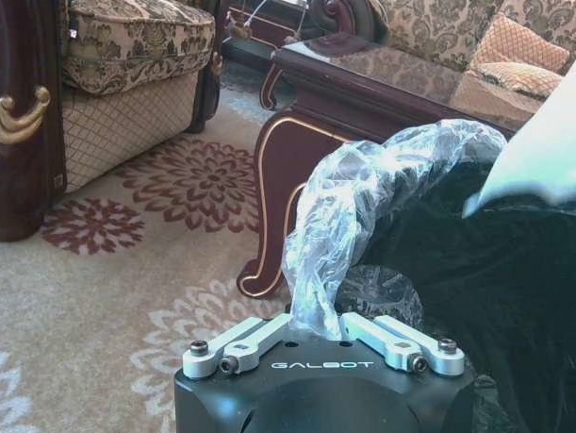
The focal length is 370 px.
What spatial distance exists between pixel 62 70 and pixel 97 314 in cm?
47.1

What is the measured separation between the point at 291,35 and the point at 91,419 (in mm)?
1726

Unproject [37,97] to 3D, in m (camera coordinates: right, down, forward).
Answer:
(-0.442, -0.210, 0.657)

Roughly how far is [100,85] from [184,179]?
42.4 cm

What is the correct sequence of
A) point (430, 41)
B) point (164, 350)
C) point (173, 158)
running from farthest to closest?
1. point (430, 41)
2. point (173, 158)
3. point (164, 350)

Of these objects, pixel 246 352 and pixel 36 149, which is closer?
pixel 246 352

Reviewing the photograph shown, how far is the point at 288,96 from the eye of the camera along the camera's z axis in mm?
2161

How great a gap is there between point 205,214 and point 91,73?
0.44 metres

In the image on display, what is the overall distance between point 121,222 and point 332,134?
0.59 meters

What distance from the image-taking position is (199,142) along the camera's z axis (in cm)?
140.8

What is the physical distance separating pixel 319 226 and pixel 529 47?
2294 mm

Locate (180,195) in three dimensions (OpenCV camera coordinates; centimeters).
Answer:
(-31.1, -6.0, 108.0)

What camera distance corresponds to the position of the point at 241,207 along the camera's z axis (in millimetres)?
1124

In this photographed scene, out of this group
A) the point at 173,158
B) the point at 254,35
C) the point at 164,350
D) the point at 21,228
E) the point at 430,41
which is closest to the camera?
the point at 164,350

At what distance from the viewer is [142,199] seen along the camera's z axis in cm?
101.4

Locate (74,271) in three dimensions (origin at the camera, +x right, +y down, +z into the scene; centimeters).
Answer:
(-43.2, 11.1, 74.8)

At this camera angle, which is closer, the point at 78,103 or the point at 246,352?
the point at 246,352

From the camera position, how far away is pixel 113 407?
55.5cm

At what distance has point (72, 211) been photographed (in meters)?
0.89

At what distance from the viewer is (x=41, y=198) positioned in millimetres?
770

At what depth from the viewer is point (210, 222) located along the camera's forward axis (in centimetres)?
101.6

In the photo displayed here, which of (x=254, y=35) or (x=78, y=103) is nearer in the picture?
(x=78, y=103)

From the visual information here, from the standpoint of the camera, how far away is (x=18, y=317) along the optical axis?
0.63 meters
